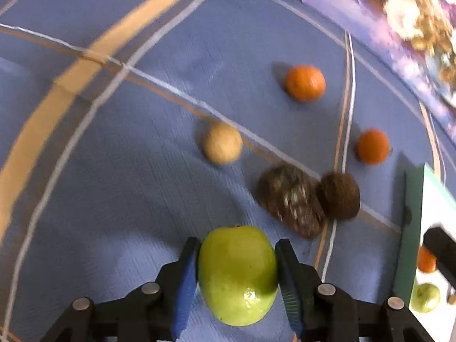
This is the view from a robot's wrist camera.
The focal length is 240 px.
| farthest of the green fruit at pixel (236, 267) and the orange at pixel (305, 81) | the orange |
| width (the small tan fruit at pixel (223, 140)) | 2.4 centimeters |
| measured depth of the small tan fruit at pixel (223, 140) | 14.3 centimeters |
| line length the small tan fruit at pixel (223, 140) to the orange at pixel (305, 81) | 9.3 centimeters |
